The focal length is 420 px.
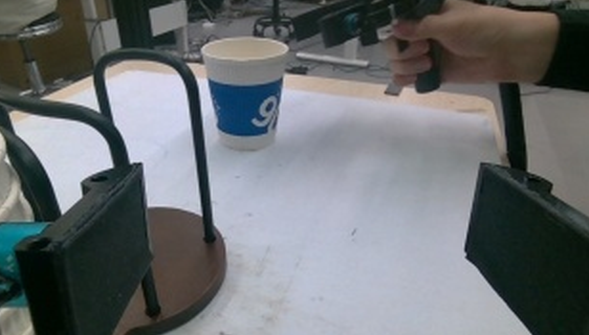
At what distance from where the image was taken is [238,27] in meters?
3.402

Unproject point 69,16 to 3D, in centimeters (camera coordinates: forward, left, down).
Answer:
(207.8, 115.1, -77.3)

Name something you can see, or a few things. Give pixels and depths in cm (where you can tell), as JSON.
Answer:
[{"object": "brown wire cup holder", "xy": [178, 263]}, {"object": "blue-and-white paper cup", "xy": [249, 90], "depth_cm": 37.2}]

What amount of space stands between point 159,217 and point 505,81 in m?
0.325

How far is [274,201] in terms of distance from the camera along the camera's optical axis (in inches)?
13.11

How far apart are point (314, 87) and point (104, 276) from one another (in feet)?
1.684

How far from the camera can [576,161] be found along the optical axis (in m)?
1.867

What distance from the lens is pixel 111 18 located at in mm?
2028

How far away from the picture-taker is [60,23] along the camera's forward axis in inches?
66.99

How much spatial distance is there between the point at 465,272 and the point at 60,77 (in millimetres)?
2454

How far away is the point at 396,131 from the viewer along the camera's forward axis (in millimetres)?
453

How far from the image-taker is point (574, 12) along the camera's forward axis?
1.178 ft

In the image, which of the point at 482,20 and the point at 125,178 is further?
the point at 482,20

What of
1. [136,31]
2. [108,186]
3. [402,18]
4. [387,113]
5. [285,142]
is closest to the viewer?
[108,186]

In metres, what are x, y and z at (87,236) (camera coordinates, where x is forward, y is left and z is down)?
(0.071, 0.037, 0.012)

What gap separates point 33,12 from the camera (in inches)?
62.18

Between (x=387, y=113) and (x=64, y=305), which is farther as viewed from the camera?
(x=387, y=113)

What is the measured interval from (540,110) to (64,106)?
8.729ft
